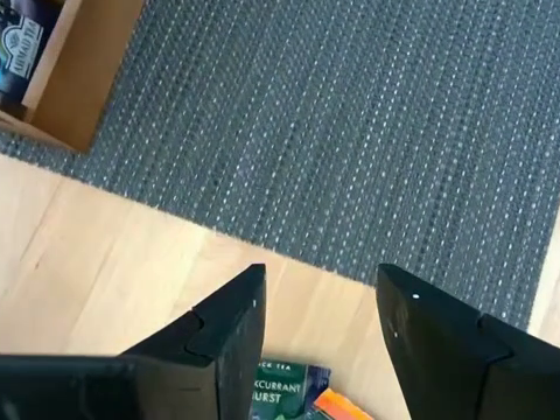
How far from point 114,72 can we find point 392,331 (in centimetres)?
22.0

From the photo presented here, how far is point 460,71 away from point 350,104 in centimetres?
7.3

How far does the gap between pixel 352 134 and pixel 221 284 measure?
0.121m

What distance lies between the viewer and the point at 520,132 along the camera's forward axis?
233mm

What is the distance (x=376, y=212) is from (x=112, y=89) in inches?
7.17

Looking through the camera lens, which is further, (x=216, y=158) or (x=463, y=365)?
(x=216, y=158)

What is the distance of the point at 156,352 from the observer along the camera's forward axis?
57 millimetres

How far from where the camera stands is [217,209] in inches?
8.95

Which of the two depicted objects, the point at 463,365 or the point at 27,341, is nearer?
the point at 463,365

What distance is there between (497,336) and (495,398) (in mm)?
13

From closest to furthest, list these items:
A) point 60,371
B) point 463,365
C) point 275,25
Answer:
point 60,371
point 463,365
point 275,25

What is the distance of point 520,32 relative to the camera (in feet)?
0.795

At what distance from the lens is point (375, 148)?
0.761ft

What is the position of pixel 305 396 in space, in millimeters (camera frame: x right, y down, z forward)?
(14, 104, 208)

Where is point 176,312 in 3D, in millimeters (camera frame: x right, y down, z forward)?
(-60, 60, 219)

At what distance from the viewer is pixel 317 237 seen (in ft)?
0.737

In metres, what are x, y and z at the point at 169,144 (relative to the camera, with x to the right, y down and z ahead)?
(-0.068, -0.041, 0.234)

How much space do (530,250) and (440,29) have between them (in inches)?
5.82

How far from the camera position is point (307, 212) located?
0.227m

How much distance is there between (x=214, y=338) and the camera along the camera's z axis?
63 mm

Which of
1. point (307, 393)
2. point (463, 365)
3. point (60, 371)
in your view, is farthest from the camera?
point (307, 393)

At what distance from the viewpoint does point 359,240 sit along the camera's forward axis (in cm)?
22.4

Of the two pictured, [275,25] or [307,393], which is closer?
[307,393]
